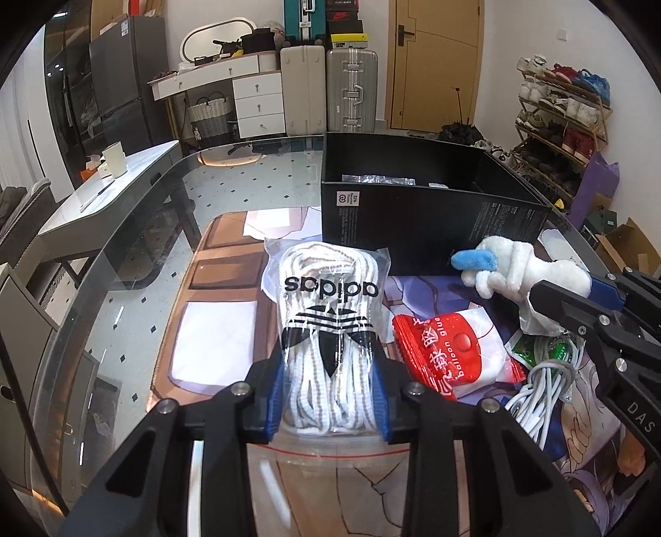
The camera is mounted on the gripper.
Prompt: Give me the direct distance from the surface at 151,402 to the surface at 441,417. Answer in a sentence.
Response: The distance of the surface at 151,402 from the surface at 441,417 is about 15.4 cm.

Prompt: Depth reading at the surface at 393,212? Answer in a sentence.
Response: The surface at 393,212 has a depth from the camera of 14.5 cm.

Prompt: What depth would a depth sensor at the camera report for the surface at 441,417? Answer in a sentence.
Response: In camera coordinates, the surface at 441,417 has a depth of 6.2 cm.

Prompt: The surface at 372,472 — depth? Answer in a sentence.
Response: Relative to the camera, the surface at 372,472 sits at a depth of 9.5 cm.

